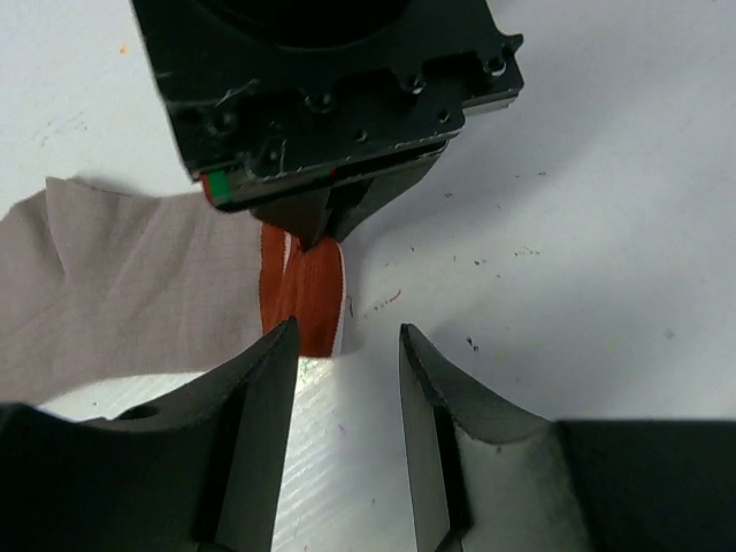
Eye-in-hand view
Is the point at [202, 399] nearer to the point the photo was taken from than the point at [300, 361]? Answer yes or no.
yes
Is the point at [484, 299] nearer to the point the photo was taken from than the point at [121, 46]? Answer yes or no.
yes
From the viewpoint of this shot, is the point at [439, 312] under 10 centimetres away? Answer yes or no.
no
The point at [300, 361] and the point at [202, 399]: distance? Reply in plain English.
10.6 centimetres or so.
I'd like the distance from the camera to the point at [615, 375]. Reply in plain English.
About 17.2 centimetres from the camera.
